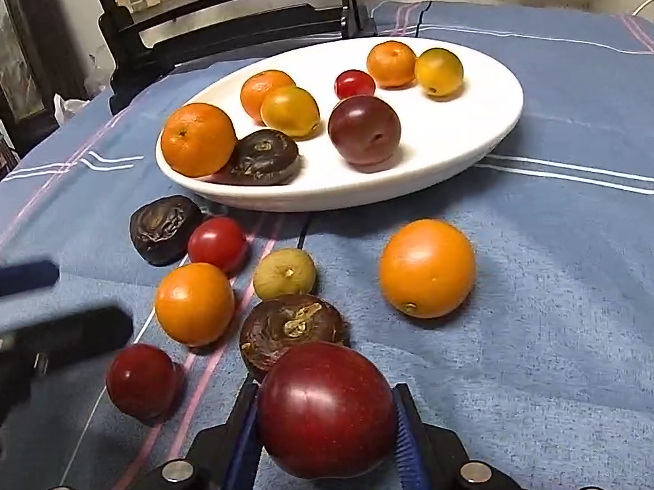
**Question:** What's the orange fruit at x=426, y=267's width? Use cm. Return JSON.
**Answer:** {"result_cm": 3.7}

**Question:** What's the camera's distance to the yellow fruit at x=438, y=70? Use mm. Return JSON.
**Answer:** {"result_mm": 260}

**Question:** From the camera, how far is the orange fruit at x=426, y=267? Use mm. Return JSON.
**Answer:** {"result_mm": 144}

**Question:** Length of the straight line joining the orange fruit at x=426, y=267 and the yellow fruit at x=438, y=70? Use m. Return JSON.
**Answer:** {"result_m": 0.198}

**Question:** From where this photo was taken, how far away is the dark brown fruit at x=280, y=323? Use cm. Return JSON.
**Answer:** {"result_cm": 15.3}

